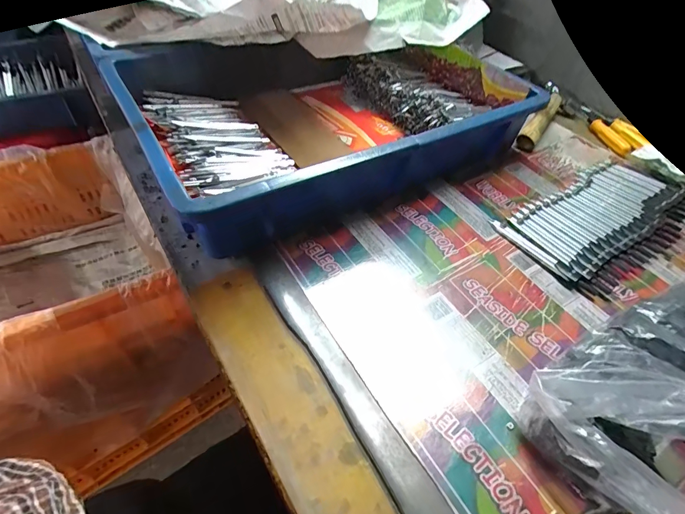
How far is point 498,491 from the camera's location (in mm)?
230

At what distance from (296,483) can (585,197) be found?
0.413 m

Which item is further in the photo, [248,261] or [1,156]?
[1,156]

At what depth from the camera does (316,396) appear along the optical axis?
0.862 feet

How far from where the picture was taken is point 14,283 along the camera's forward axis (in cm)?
66.7

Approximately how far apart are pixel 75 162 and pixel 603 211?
0.769 metres

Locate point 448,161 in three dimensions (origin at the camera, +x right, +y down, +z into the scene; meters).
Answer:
(0.116, -0.105, 0.415)

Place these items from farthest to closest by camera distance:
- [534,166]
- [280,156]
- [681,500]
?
[534,166] > [280,156] > [681,500]

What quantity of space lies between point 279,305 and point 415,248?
0.467 feet

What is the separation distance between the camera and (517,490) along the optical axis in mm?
232

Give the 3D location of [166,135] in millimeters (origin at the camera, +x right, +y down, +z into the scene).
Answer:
(-194, -134, 416)

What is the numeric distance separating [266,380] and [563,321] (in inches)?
9.78

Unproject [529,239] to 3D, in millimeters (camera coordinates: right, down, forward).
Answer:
(188, -18, 381)

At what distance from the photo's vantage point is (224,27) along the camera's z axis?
394 mm

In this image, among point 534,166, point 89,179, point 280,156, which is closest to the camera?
point 280,156

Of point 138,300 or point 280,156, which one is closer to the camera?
point 280,156

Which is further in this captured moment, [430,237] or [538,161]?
[538,161]

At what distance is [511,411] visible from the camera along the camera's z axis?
26.5 centimetres

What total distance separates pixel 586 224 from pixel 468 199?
12.1 cm

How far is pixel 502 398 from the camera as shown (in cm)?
27.1

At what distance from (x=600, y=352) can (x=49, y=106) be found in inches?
34.70

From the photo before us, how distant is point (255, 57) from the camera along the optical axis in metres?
0.478

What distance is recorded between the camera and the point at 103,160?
655 mm
